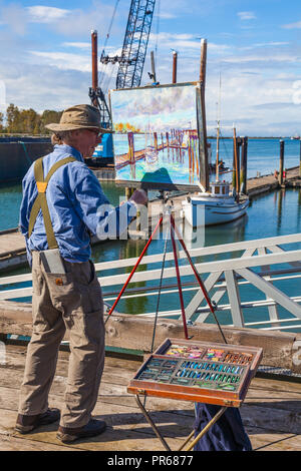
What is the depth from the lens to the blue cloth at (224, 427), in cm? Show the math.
Edge pixels: (193, 447), (252, 447)
Actual span parallel to the image plane: about 29.3 cm
Span in the image = 252 - 193 = 59 px
Focal length: about 490 px
Depth = focal length * actual span / span in the image = 490 * 29.3 / 59 = 243.3 cm
